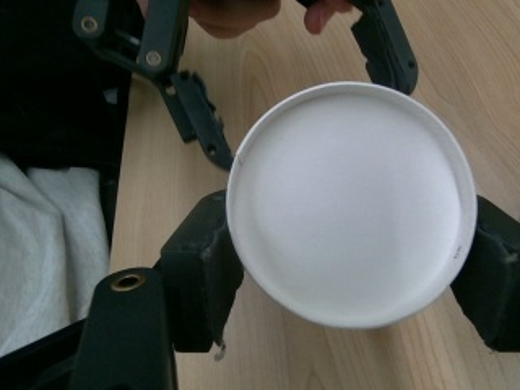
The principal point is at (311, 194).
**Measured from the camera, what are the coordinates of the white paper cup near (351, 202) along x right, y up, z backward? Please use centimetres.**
(0.9, -0.2, -7.9)

